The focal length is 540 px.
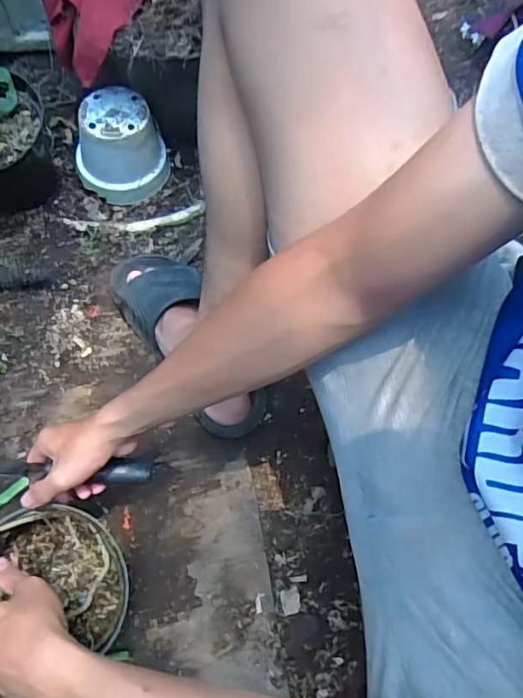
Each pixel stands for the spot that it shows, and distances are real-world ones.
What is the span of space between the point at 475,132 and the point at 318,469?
0.474m

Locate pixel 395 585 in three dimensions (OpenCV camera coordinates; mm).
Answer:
(93, 169, 392)

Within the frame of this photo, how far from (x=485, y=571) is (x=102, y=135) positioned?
676mm

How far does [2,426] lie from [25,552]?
6.89 inches

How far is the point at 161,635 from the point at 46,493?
0.747 ft

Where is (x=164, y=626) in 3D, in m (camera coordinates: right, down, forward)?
(-0.112, 0.317, 0.596)

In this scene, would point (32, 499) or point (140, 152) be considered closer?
point (32, 499)

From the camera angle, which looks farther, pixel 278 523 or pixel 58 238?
pixel 58 238

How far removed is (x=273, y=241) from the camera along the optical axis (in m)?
0.463

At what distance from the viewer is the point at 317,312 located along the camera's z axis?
376 mm

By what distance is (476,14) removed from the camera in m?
0.948

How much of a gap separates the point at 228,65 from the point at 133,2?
0.341m

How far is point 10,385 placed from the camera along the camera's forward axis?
671 mm

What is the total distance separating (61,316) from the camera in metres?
0.723

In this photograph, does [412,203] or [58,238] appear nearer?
[412,203]

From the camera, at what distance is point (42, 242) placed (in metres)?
0.769

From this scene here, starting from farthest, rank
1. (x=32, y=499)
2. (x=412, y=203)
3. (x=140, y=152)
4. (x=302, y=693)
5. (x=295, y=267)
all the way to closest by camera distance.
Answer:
1. (x=140, y=152)
2. (x=302, y=693)
3. (x=32, y=499)
4. (x=295, y=267)
5. (x=412, y=203)

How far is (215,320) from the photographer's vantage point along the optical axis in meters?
0.409

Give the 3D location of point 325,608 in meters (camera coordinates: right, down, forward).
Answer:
(0.070, 0.297, 0.619)

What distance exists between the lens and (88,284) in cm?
75.1

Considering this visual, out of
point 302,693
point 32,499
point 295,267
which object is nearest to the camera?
point 295,267

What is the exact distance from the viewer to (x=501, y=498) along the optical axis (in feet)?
1.051

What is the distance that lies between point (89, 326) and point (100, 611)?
369 millimetres
